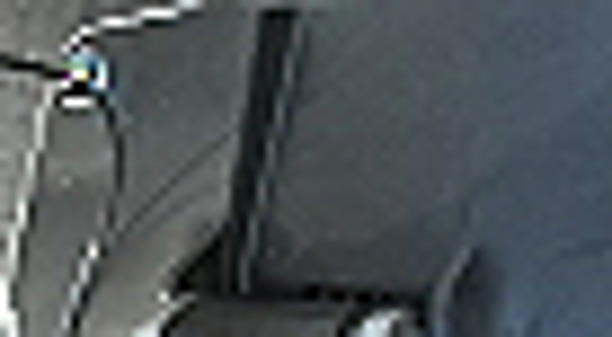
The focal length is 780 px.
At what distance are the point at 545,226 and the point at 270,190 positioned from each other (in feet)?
0.752

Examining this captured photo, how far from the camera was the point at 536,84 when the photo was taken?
0.482 metres

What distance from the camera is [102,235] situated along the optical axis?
653 millimetres

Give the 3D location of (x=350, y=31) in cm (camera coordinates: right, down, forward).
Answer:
(3.8, -11.1, 62.6)

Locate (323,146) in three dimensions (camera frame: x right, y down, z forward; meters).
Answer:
(0.015, -0.017, 0.597)

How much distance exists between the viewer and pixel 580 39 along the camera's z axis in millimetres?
474

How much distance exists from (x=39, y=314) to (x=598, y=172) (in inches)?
18.30

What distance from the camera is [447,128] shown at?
0.545 m

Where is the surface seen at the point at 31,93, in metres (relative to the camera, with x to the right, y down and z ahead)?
(-0.390, -0.109, 1.167)

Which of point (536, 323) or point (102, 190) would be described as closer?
point (536, 323)

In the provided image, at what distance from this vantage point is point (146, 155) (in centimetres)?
64.9

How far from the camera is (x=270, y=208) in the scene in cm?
60.1

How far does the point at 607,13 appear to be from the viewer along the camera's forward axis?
1.533ft

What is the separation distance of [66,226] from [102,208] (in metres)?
0.041

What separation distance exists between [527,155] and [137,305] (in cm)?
32.2

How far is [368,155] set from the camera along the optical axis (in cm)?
57.3

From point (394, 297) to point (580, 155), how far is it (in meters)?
0.157

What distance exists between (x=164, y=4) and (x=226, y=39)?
1.440ft

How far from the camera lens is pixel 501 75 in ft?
1.632
